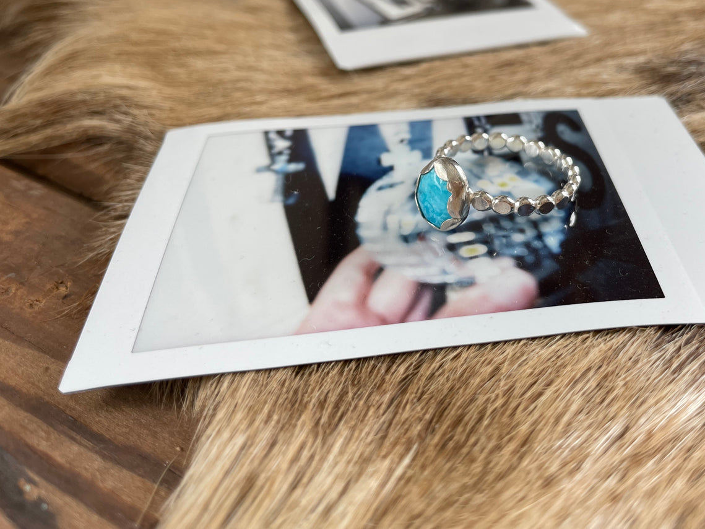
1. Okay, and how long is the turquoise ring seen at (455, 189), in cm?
Around 2.3 centimeters long.
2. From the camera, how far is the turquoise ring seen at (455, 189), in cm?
The depth is 12.4 centimeters.
